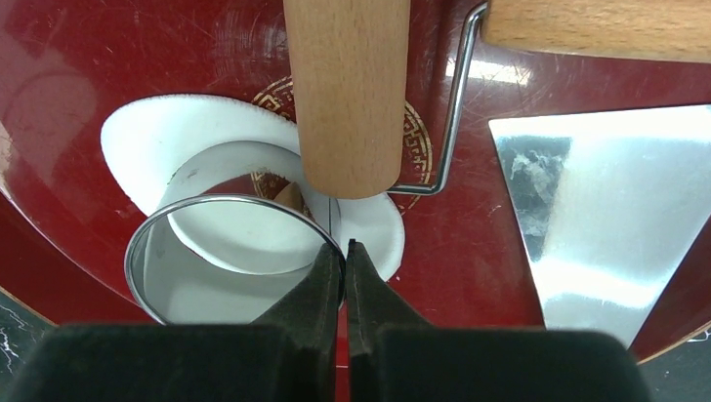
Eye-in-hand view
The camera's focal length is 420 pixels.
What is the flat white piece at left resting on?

The flat white piece is resting on the red round tray.

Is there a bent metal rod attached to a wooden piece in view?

Yes, a bent metal rod joins the wooden pieces near the top.

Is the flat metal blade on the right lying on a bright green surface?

No, the surface under it is dark red.

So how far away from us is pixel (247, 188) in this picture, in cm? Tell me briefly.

The photo places pixel (247, 188) at a depth of 12.6 cm.

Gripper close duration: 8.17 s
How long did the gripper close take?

The gripper close took 8.17 s.

